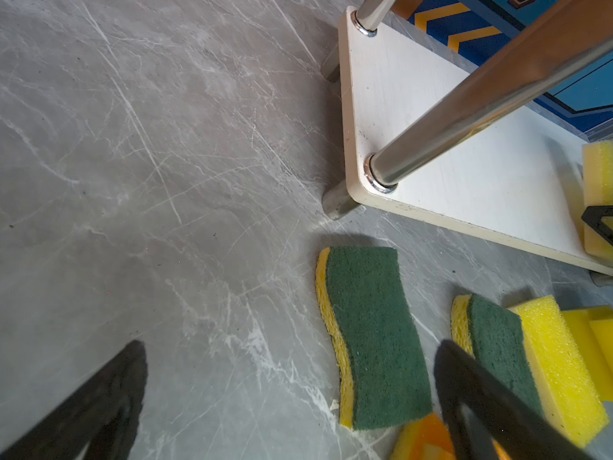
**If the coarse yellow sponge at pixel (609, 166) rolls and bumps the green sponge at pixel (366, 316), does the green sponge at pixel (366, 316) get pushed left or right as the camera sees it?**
Left

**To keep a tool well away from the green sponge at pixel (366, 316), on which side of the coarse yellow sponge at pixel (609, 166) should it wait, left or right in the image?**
Right

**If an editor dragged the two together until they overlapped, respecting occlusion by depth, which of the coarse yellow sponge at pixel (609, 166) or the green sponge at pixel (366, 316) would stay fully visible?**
The green sponge

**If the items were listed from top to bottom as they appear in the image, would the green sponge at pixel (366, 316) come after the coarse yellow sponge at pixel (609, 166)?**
Yes

